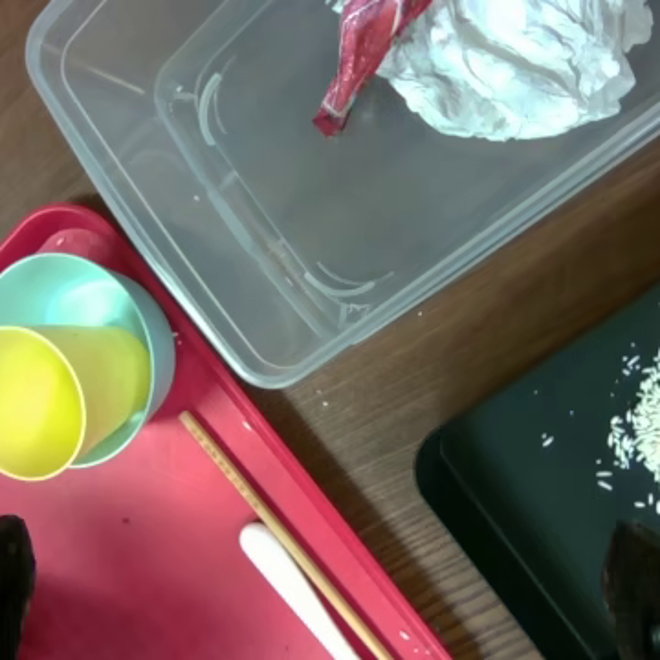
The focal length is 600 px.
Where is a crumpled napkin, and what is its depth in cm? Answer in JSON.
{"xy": [516, 54], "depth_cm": 26.3}
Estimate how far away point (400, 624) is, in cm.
33.7
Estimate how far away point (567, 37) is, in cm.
25.2
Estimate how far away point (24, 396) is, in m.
0.31
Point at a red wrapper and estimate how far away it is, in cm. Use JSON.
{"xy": [360, 54], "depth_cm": 28.6}
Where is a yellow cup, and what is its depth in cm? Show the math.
Position in the image: (37, 396)
Edges: (52, 327), (52, 475)
Apparent span = 475 − 327 = 148 px
Actual span ≈ 7.3 cm
Distance from the camera = focal length × actual span / apparent span = 600 × 7.3 / 148 = 29.6 cm
